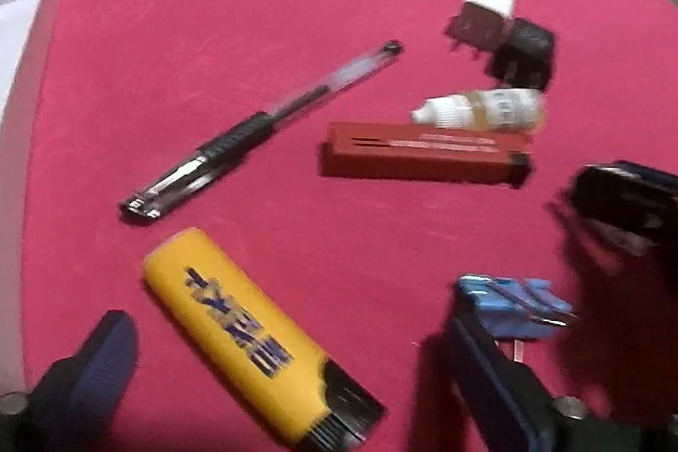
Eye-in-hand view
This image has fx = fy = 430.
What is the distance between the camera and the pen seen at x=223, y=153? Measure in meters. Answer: 0.150 meters
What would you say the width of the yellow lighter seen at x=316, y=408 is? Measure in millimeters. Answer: 23 millimeters
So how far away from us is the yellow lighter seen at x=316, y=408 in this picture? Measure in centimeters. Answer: 9.7 centimeters
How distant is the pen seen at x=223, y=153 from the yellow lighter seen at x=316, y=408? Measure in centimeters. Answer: 9.2 centimeters
